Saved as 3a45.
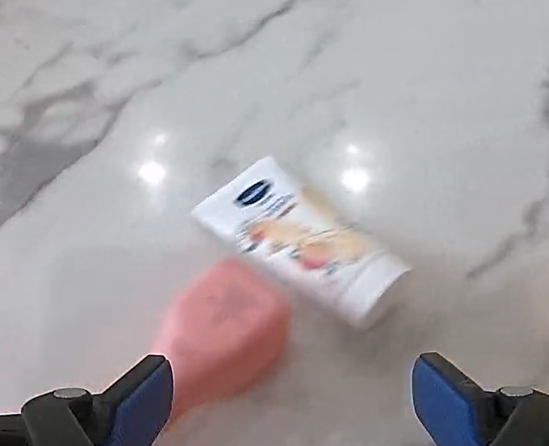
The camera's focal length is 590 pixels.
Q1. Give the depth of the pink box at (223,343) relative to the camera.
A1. About 9.6 in

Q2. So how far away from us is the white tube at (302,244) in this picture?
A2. About 11.6 in

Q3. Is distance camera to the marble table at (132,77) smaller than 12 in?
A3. Nope

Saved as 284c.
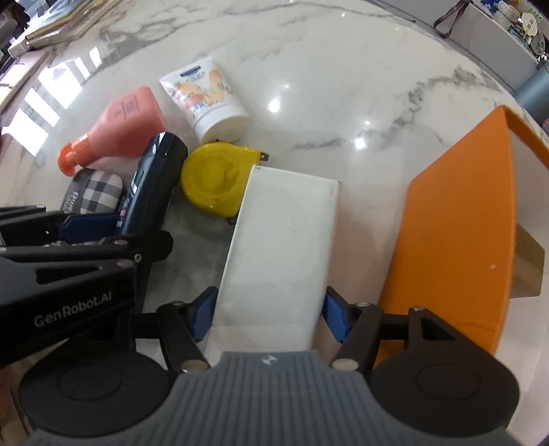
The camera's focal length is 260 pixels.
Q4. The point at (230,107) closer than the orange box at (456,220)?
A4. Nope

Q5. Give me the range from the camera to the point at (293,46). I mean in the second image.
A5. About 9.1 in

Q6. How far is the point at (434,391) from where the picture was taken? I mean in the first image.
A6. About 4.9 in

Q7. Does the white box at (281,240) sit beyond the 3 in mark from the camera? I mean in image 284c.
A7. Yep

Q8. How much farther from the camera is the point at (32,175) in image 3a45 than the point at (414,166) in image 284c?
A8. 5.6 in

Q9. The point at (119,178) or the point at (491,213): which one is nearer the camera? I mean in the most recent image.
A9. The point at (491,213)

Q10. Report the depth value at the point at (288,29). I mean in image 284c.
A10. About 9.4 in

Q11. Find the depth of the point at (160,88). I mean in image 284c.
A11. About 8.4 in

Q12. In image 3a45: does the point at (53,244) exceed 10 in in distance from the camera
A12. Yep

